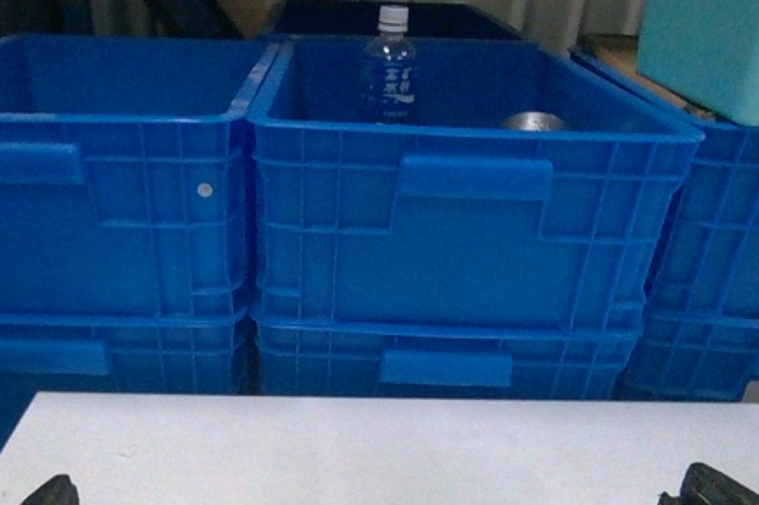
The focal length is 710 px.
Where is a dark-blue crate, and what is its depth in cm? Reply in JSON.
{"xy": [447, 220], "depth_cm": 51.3}
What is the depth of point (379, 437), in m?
0.524
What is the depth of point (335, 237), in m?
0.522
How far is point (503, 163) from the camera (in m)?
0.479
